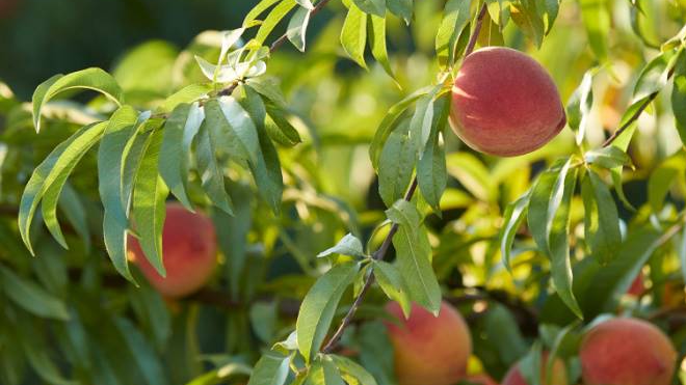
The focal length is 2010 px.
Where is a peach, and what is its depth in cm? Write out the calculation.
Pixel: (504, 103)
Edges: (456, 75), (557, 133)
Span in pixels = √((557 − 456)² + (133 − 75)²) = 116 px
Real span ≈ 7.7 cm
Depth = focal length × real span ÷ span in pixels = 2010 × 7.7 ÷ 116 = 133.4 cm
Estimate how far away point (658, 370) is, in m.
1.749
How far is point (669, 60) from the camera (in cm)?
134.7
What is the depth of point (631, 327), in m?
1.737
